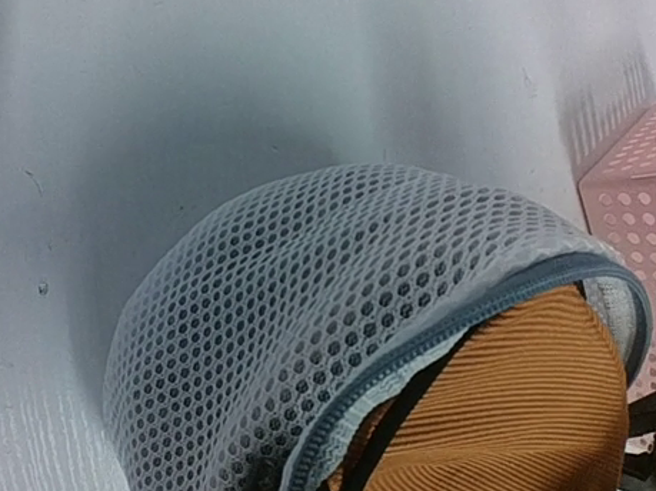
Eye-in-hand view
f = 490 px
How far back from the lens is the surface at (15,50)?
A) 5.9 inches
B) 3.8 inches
A
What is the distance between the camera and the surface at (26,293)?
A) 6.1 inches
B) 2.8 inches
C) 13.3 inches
A
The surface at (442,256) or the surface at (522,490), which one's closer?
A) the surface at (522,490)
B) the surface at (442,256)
B
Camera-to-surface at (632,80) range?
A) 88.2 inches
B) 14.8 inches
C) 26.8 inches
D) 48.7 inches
B
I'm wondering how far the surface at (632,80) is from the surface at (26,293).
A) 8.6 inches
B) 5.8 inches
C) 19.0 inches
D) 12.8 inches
C
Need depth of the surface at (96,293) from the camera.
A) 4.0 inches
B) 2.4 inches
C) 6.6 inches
C
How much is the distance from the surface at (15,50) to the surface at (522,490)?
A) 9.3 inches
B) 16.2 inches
A
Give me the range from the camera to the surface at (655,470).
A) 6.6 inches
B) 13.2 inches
A
